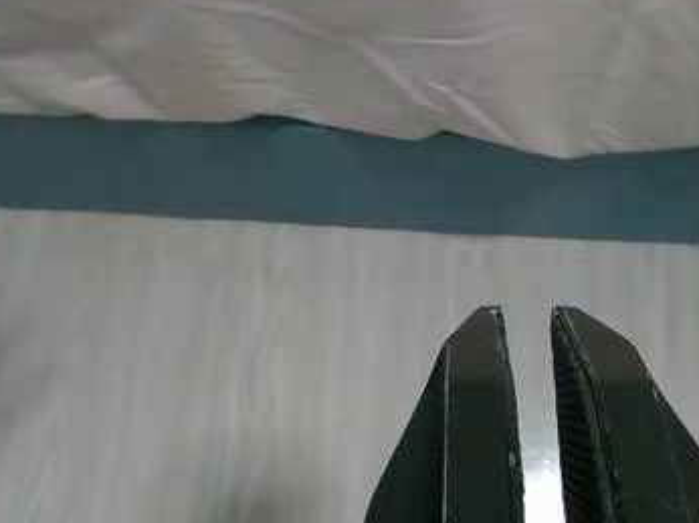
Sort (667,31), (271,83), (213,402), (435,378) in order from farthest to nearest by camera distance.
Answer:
(213,402) > (271,83) > (667,31) > (435,378)

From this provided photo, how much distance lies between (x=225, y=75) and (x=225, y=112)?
0.048m

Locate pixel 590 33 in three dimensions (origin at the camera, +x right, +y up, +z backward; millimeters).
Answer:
(140, 133, -455)

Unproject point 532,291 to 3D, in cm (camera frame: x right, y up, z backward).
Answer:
(17.7, -2.9, -77.3)

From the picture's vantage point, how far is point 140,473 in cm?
75.3

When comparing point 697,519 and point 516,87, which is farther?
point 516,87

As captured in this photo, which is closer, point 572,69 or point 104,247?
point 572,69

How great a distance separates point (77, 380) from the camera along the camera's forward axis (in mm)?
796

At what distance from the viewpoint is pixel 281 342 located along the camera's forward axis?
781 millimetres

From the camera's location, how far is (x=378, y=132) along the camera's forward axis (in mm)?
594

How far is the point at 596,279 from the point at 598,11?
38.1 centimetres

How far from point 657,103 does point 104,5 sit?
0.354 metres

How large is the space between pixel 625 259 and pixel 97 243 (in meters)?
0.522

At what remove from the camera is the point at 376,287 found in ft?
2.594

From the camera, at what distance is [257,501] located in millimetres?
729

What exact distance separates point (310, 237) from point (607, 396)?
0.741 metres

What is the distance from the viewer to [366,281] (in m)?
0.795

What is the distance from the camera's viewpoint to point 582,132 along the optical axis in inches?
21.12

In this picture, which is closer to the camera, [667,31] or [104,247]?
[667,31]

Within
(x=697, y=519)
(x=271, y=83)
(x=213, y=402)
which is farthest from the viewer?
(x=213, y=402)

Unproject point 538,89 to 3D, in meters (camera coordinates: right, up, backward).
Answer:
(0.121, 0.110, -0.508)

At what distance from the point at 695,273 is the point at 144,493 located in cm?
54.6

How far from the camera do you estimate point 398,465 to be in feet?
0.266
